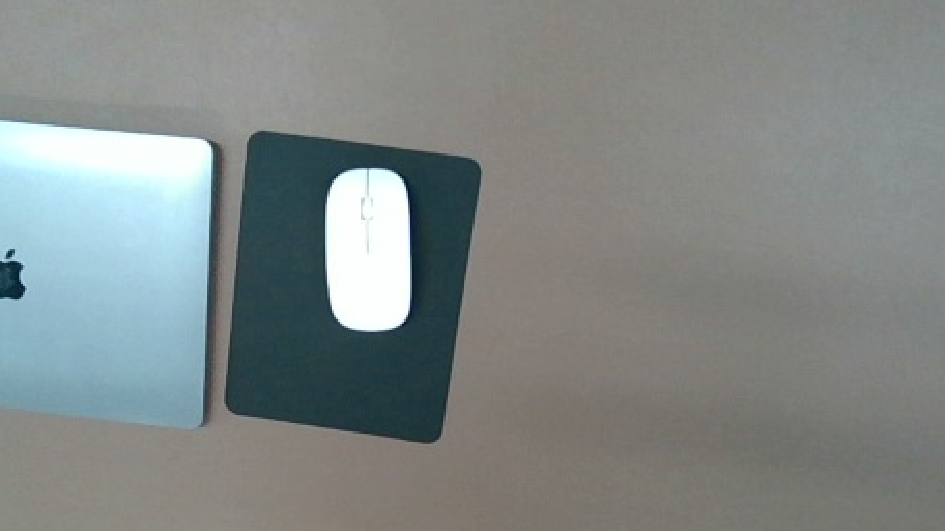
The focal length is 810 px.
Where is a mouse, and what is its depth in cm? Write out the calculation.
Pixel: (369, 212)
Opposite edges: (368, 169), (368, 330)
Size in the image = 330 − 169 = 161 px
Actual size ≈ 11.2 cm
Depth = focal length × actual size ÷ size in the image = 810 × 11.2 ÷ 161 = 56.3 cm
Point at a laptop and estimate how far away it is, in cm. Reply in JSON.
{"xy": [13, 264], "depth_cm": 58.1}
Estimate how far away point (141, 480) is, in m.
0.620
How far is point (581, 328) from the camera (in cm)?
57.4
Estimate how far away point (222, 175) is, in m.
0.566
